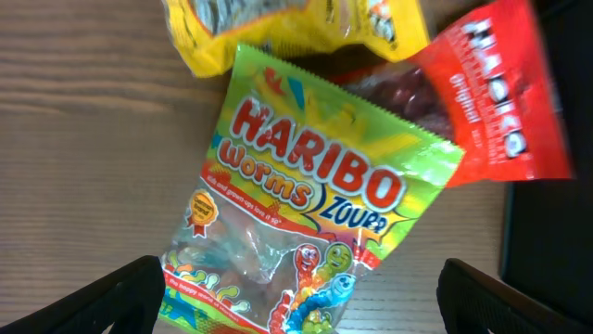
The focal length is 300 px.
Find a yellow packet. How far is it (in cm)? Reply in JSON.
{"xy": [297, 28], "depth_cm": 17.6}
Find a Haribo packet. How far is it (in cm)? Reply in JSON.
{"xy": [326, 173], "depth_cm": 17.2}
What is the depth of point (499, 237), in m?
0.214
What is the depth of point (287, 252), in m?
0.182
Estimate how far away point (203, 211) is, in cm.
19.3
